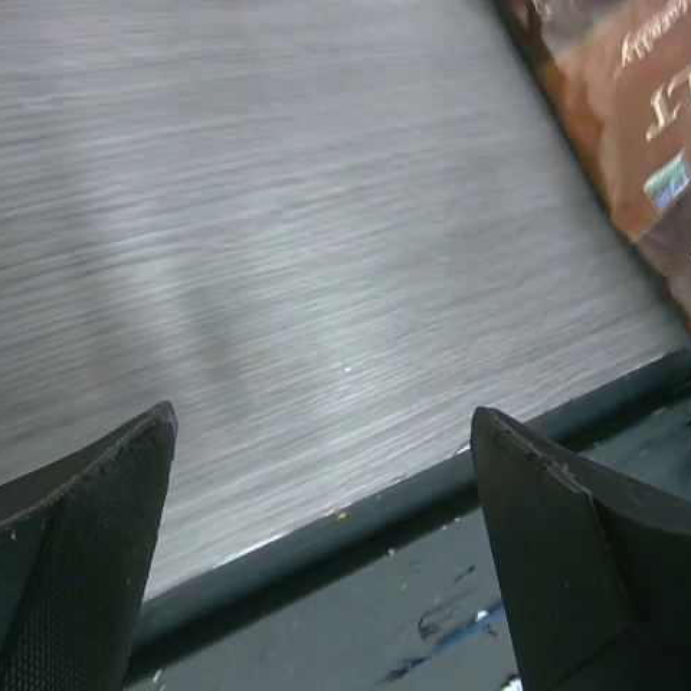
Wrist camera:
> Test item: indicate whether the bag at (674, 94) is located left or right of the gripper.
right
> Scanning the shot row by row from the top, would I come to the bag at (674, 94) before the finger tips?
yes
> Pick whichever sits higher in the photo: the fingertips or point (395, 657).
the fingertips
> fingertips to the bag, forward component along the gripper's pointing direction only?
167 mm
